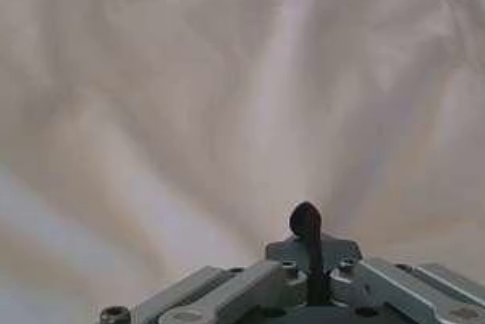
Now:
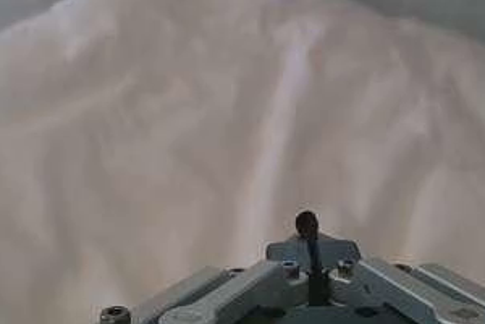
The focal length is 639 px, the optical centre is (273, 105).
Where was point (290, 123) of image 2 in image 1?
[307, 9]
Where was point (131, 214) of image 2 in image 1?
[137, 66]
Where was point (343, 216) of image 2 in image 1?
[364, 95]
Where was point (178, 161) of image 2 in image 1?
[189, 26]
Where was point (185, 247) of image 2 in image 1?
[194, 103]
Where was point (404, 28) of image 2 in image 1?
out of view
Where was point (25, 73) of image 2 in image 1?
out of view
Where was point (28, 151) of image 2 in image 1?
out of view
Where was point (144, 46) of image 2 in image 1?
out of view
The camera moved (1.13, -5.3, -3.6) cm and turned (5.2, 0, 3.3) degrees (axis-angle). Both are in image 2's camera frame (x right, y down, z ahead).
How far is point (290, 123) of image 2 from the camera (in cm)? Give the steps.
Same point in image 1: (307, 9)
Lens distortion: small
Corrected for the turn = (307, 9) rotated by (-5.2, 0, -3.3) degrees = (303, 66)
Shift in y = 66 - 123 = -57 px
Pixels from centre = 66 - 105 = -39 px
Depth = (focal length * move down - pixels from centre * move ahead) / shift = (639 * (-5.3) - (-39) * (-3.6)) / (-57) = (-3386.7 - 140.4) / (-57) = -3527.1 / (-57) = 61.9 cm
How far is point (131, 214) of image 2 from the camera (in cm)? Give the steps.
Same point in image 1: (137, 66)
Lens distortion: small
Corrected for the turn = (137, 66) rotated by (-5.2, 0, -3.3) degrees = (137, 132)
Shift in y = 132 - 214 = -82 px
Pixels from centre = 132 - 105 = 27 px
Depth = (focal length * move down - pixels from centre * move ahead) / shift = (639 * (-5.3) - 27 * (-3.6)) / (-82) = (-3386.7 - (-97.2)) / (-82) = -3289.5 / (-82) = 40.1 cm
